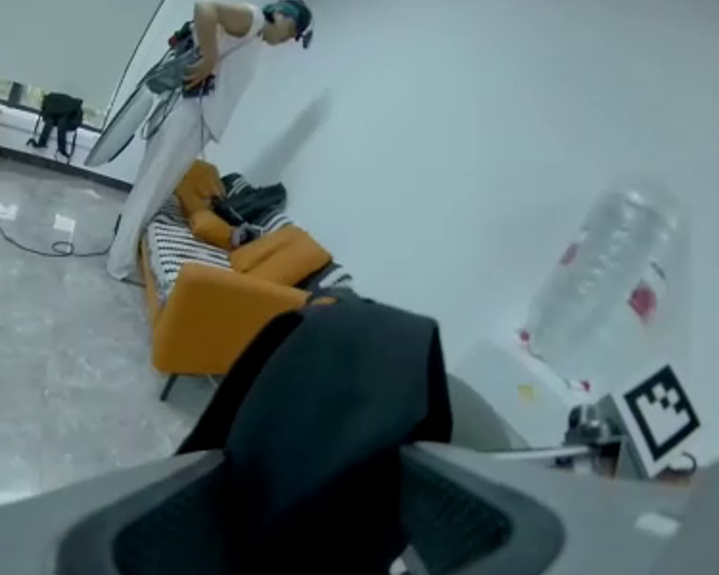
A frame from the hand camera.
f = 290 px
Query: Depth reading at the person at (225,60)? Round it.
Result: 39in.
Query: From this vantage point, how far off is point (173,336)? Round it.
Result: 28in.
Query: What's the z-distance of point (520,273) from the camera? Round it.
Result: 35in.
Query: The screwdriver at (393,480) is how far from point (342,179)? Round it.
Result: Screwdriver not found.
